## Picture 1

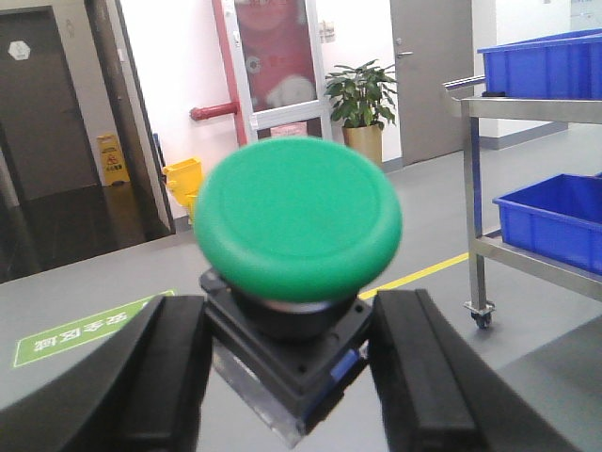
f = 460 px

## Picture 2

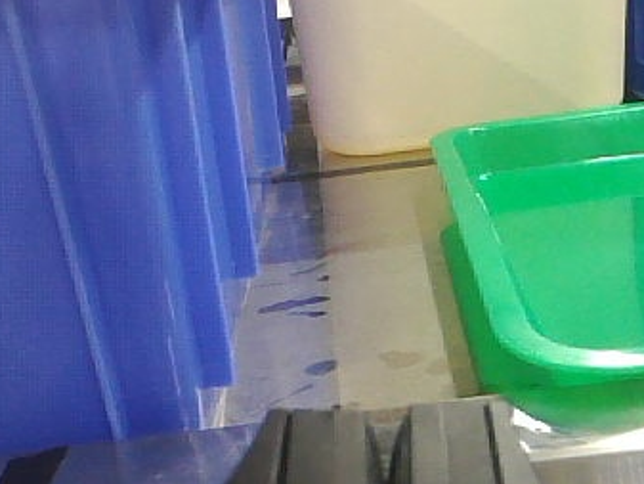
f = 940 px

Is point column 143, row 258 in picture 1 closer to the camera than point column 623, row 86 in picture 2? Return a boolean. false
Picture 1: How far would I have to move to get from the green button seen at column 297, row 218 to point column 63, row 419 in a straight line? around 52 millimeters
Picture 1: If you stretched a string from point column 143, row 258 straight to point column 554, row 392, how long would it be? around 2524 millimeters
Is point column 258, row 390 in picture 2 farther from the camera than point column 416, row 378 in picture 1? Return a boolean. true
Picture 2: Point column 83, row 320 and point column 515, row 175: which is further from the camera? point column 515, row 175
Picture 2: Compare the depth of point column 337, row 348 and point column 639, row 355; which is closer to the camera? point column 639, row 355
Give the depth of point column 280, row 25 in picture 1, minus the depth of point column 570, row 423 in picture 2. 3139 millimeters
